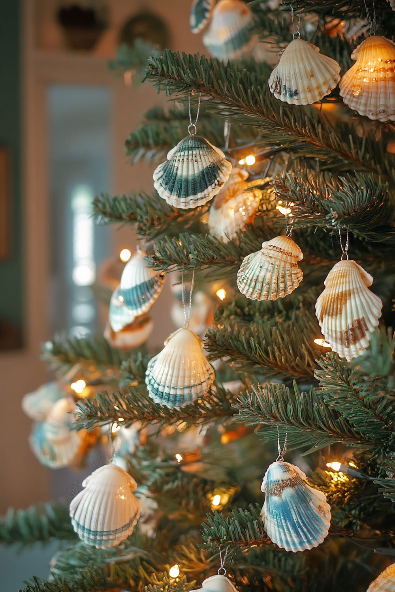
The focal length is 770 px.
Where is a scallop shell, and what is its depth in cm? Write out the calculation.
Pixel: (347, 309)
Endpoints: (347, 260), (348, 358)
Size in pixels = √((348 − 347)² + (358 − 260)²) = 98 px
True size ≈ 7.2 cm
Distance from the camera = focal length × true size ÷ size in pixels = 770 × 7.2 ÷ 98 = 56.6 cm
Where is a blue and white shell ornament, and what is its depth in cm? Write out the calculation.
Pixel: (192, 171)
Endpoints: (175, 207), (200, 94)
Size in pixels = √((200 − 175)² + (207 − 94)²) = 116 px
True size ≈ 9.3 cm
Distance from the camera = focal length × true size ÷ size in pixels = 770 × 9.3 ÷ 116 = 61.7 cm
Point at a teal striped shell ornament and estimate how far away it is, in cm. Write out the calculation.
Pixel: (294, 508)
Endpoints: (275, 462), (309, 549)
Size in pixels = √((309 − 275)² + (549 − 462)²) = 93 px
True size ≈ 7.0 cm
Distance from the camera = focal length × true size ÷ size in pixels = 770 × 7.0 ÷ 93 = 58.0 cm
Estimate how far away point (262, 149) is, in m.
0.67
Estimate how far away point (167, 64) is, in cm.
57.6
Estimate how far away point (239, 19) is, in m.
0.77
